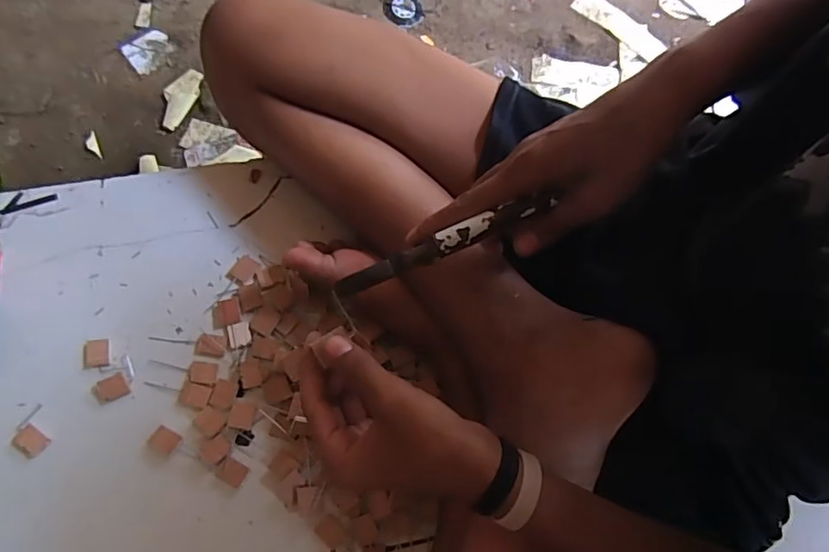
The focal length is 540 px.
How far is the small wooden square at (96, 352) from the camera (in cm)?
47.8
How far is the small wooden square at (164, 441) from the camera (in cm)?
46.0
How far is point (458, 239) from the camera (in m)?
0.340
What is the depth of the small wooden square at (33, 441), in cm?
45.2
